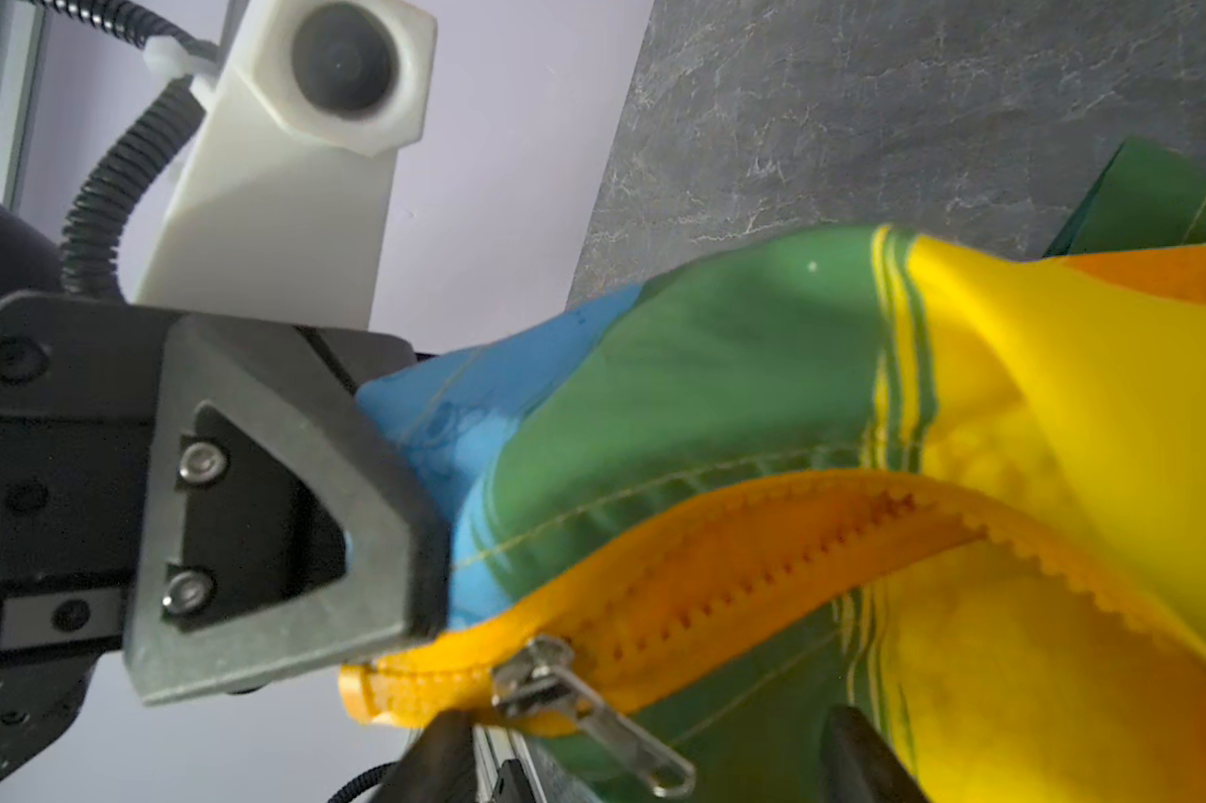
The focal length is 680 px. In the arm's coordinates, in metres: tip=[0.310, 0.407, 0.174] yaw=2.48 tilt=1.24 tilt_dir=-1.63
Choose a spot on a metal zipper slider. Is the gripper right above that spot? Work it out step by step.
Metal zipper slider: pixel (538, 680)
Spot straight below the gripper: (638, 746)
Offset right in the picture ≈ 0.004 m
Offset up in the picture ≈ 0.008 m
Picture right, in the arm's axes = (cos(yaw), sin(yaw)) = (cos(2.48), sin(2.48)) = (-0.789, 0.614)
Picture up, in the arm's axes = (-sin(yaw), cos(yaw)) = (-0.614, -0.789)
Move = offset right × picture right + offset up × picture up = 0.004 × (-0.789, 0.614) + 0.008 × (-0.614, -0.789) = (-0.008, -0.004) m
New position = tip + move = (0.310, 0.407) + (-0.008, -0.004) = (0.302, 0.403) m
Length of the move = √((-0.008)² + (-0.004)²) = 0.009 m
Lined up (within 0.02 m)? 0.009 < 0.02, so yes
